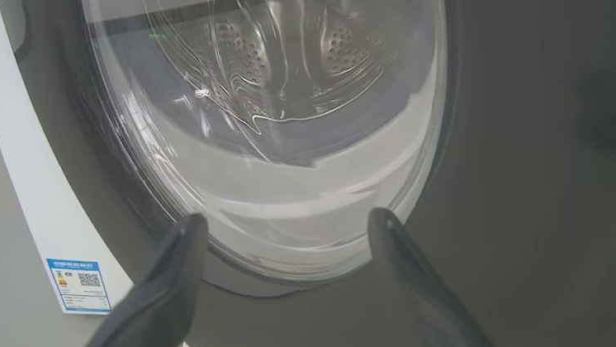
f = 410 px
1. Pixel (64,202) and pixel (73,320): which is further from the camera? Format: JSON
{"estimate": "pixel (73,320)"}
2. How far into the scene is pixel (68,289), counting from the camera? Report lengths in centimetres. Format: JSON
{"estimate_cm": 54.3}
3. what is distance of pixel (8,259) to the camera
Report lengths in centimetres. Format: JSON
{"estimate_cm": 65.9}
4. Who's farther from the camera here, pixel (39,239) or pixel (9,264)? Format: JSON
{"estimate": "pixel (9,264)"}
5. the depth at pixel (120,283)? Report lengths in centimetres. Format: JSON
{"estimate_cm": 53.9}
